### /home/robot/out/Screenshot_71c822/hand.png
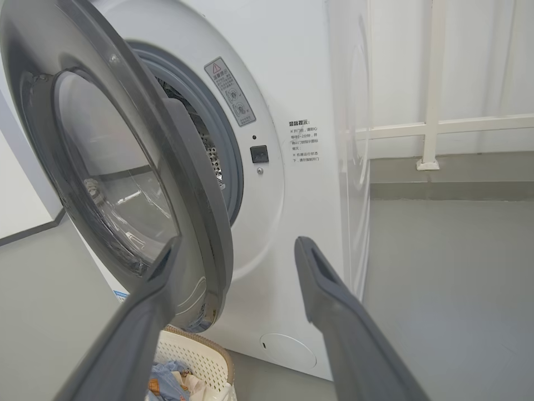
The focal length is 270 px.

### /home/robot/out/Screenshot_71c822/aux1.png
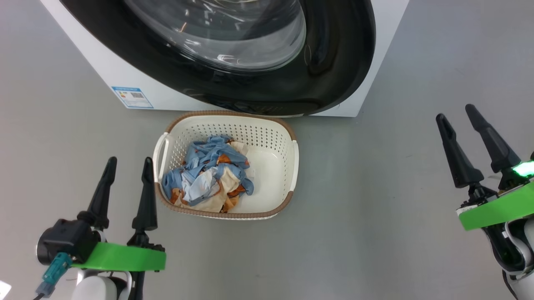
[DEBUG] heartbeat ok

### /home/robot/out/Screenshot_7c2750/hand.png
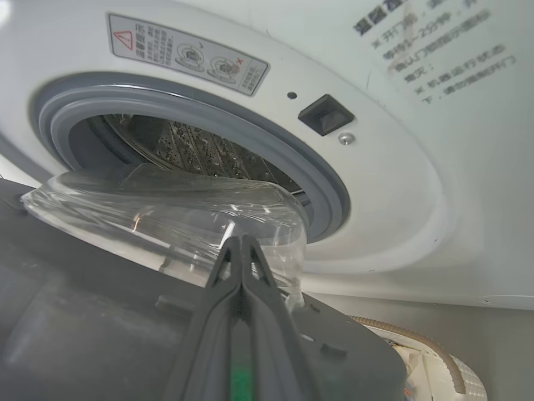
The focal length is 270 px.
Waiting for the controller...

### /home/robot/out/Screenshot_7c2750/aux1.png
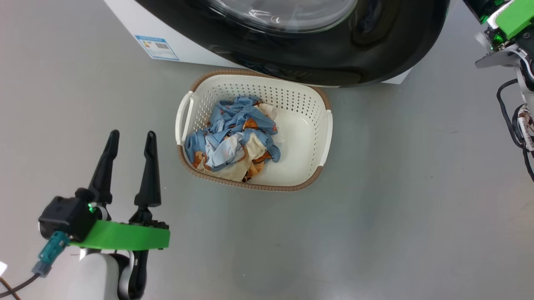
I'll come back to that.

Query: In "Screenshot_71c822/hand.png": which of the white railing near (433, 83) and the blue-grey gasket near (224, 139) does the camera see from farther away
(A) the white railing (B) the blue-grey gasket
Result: (A) the white railing
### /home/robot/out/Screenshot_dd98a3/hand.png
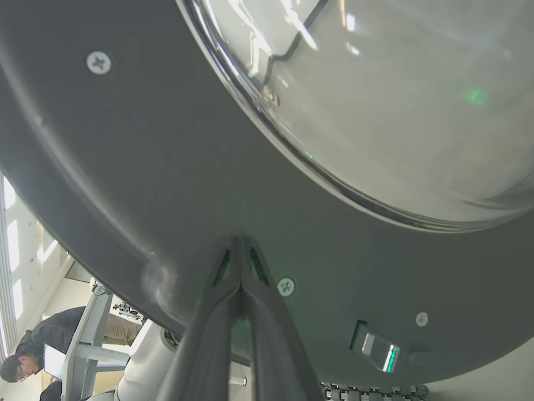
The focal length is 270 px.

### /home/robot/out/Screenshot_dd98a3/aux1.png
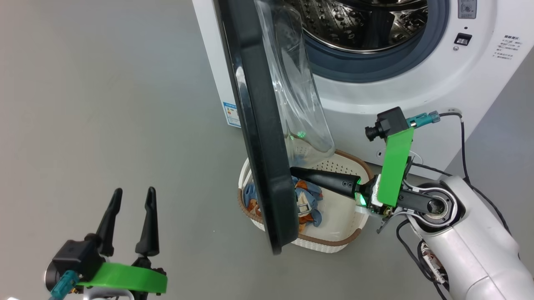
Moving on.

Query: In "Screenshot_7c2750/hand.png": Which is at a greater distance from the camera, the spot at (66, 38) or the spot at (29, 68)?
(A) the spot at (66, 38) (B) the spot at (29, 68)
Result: (B) the spot at (29, 68)
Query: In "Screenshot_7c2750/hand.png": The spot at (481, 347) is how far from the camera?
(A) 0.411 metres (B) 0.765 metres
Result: (A) 0.411 metres
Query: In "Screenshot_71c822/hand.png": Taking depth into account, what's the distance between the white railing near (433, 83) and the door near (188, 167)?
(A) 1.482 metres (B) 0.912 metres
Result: (B) 0.912 metres
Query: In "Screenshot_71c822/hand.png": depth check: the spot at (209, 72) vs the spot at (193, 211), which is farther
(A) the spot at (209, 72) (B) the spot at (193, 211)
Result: (A) the spot at (209, 72)
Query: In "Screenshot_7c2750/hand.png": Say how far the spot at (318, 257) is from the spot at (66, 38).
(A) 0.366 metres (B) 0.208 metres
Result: (A) 0.366 metres
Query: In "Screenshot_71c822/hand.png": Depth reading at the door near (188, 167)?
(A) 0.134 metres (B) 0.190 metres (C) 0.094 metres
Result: (B) 0.190 metres
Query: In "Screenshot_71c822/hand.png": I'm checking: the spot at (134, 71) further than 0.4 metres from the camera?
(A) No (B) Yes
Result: (A) No
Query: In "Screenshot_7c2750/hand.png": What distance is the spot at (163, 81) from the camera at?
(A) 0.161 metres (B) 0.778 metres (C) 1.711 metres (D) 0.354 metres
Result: (A) 0.161 metres
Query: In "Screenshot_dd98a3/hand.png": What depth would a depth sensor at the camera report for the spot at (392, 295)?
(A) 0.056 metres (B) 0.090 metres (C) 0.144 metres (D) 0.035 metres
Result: (C) 0.144 metres
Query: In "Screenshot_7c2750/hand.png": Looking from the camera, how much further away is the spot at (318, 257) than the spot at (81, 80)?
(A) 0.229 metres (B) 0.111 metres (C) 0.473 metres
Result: (A) 0.229 metres
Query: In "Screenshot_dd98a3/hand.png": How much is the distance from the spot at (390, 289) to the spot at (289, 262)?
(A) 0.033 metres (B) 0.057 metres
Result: (B) 0.057 metres
